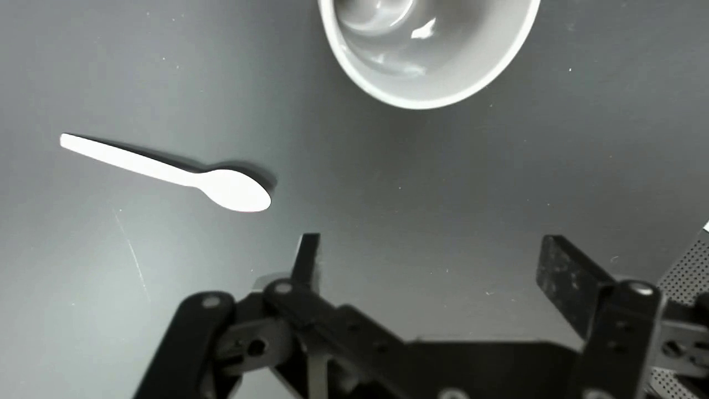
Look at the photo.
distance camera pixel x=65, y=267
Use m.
0.330 metres
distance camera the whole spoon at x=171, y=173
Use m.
0.302 metres
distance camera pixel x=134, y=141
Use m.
0.288 metres
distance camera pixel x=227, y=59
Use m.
0.271 metres
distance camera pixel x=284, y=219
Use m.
0.340 metres
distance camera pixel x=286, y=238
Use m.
0.350 metres
